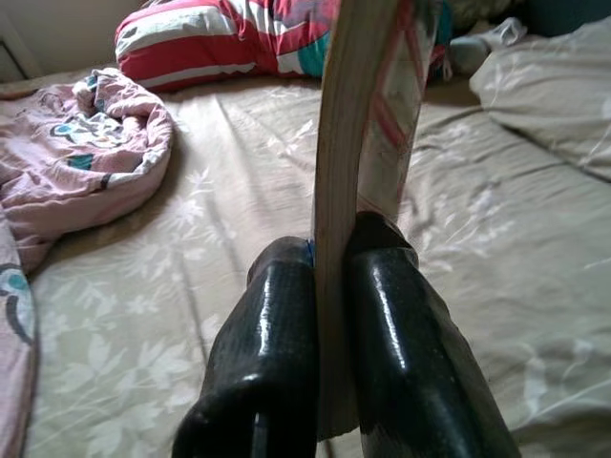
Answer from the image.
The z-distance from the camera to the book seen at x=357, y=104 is 7 cm.
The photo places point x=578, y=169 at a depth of 62 cm.
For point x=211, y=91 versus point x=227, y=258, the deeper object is point x=211, y=91.
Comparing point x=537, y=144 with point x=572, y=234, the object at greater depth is point x=537, y=144.
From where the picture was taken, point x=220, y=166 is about 76 cm away.
